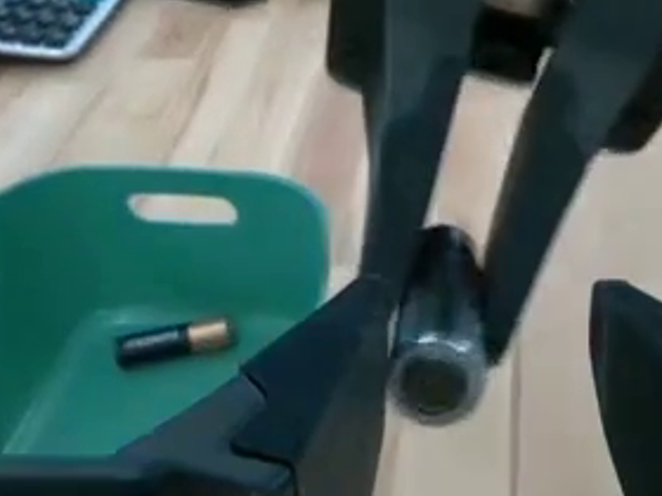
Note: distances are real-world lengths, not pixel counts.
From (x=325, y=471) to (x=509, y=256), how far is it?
69 millimetres

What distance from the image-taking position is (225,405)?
0.071 metres

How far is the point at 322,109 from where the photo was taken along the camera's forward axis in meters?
0.477

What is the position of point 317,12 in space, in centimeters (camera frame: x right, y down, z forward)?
(-0.9, -17.5, 56.3)

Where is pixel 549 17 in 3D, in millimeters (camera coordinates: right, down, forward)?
(48, -51, 161)

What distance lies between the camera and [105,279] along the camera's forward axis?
358 millimetres

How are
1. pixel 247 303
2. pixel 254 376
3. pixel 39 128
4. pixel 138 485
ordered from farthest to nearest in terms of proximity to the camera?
pixel 39 128, pixel 247 303, pixel 254 376, pixel 138 485

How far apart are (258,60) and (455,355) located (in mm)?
451

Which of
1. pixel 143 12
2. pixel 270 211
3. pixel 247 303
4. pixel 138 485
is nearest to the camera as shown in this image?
pixel 138 485

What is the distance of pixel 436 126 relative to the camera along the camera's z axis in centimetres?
13.1

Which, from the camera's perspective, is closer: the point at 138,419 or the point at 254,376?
the point at 254,376

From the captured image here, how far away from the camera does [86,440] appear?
1.083 feet

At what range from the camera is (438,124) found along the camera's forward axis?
13.1cm

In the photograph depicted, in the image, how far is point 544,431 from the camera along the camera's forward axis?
11.89 inches

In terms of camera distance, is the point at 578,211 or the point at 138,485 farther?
the point at 578,211

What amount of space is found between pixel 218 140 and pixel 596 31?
353mm

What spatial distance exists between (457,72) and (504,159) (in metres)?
0.298

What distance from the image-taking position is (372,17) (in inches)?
6.17

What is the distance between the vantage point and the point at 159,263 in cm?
35.1

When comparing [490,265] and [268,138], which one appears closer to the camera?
[490,265]

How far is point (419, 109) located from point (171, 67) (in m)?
0.432

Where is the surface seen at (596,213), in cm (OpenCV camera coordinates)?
(13.6, -1.7, 38.0)
